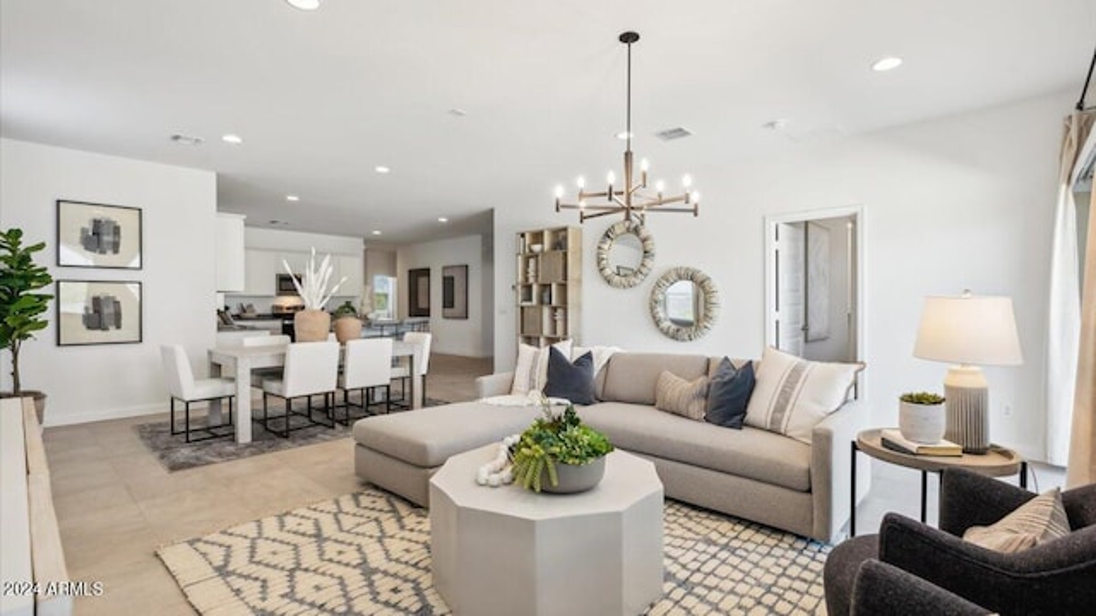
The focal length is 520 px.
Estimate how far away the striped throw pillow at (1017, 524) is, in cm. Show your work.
Edge pixels: (962, 540), (1061, 495)
Real span: about 27.3 cm
Apparent span = sqrt((1061 - 962)^2 + (540 - 495)^2) = 109 px
Depth = focal length * real span / apparent span = 520 * 27.3 / 109 = 130.2 cm
